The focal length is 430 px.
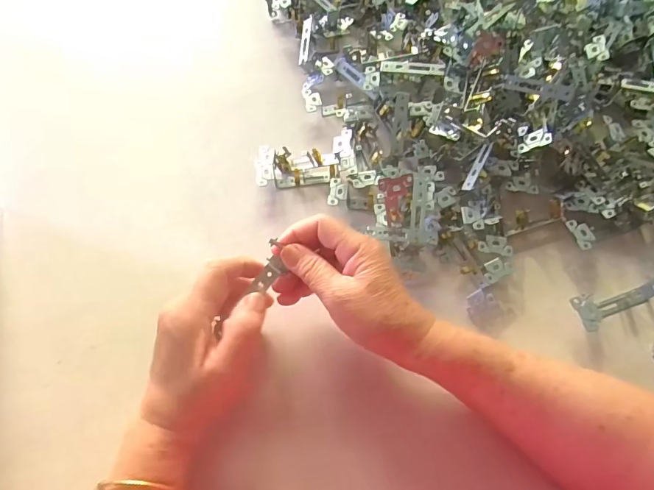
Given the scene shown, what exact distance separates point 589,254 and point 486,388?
214 millimetres

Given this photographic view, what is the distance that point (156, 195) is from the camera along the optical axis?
1.501 feet

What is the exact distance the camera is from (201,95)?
0.53 m

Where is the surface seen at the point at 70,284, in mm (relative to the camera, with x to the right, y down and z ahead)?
(-249, 38, 418)

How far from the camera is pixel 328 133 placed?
49.6cm

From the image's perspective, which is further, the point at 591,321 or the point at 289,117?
the point at 289,117

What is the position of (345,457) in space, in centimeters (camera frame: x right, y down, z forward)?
(1.5, 17.5, 35.5)

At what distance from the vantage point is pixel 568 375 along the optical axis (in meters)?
0.31

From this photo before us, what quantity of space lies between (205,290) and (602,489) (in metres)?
0.32

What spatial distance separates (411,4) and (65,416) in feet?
1.96

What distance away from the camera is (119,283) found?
16.60 inches

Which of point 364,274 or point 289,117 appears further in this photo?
point 289,117

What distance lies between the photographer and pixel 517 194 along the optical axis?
456 millimetres

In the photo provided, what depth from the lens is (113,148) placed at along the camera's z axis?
468 millimetres

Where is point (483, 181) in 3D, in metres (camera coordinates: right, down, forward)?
(0.163, -0.066, 0.448)

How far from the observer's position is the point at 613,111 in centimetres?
51.3

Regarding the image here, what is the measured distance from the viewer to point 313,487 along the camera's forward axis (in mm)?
347

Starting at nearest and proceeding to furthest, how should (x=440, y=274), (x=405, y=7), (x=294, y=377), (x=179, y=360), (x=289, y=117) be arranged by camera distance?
(x=179, y=360) < (x=294, y=377) < (x=440, y=274) < (x=289, y=117) < (x=405, y=7)

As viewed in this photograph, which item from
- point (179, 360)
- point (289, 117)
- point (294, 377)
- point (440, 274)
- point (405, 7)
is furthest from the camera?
point (405, 7)

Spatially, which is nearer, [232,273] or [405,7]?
[232,273]

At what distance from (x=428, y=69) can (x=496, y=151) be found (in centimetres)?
11.8

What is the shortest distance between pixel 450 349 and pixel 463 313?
11.2cm

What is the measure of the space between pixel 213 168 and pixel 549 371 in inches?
14.92
